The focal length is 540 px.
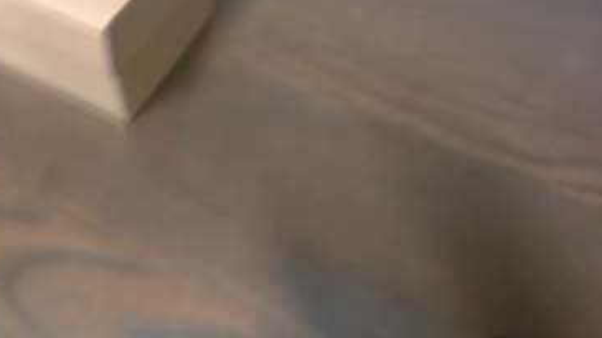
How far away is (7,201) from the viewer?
0.346 meters

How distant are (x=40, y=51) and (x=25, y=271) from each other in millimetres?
154

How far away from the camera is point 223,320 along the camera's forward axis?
1.074 feet

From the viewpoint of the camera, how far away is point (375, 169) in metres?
0.399

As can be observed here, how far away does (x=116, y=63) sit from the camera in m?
0.335

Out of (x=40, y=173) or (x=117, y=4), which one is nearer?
(x=117, y=4)

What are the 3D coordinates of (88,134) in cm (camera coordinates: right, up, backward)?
(-15.9, 2.6, -38.2)

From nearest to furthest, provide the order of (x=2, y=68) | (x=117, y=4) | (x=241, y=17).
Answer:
(x=117, y=4), (x=2, y=68), (x=241, y=17)

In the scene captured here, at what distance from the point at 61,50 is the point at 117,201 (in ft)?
0.362

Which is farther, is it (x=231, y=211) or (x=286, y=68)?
(x=286, y=68)

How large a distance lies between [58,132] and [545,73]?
0.386m

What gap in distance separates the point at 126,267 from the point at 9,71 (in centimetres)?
19.7

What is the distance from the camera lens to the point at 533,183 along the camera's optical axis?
410 mm

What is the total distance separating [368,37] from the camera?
46.5 centimetres

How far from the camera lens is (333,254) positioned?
1.185ft

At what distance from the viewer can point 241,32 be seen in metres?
0.452

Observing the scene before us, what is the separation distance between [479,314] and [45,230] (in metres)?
0.287

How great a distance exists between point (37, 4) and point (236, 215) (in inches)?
7.35

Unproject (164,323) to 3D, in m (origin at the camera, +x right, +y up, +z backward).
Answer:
(-0.085, -0.096, -0.321)

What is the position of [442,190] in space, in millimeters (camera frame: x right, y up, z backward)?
(97, -15, -397)

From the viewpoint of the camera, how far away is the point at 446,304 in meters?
0.354

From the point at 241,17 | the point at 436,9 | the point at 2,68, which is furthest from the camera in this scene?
the point at 436,9

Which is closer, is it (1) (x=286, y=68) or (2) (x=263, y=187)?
(2) (x=263, y=187)
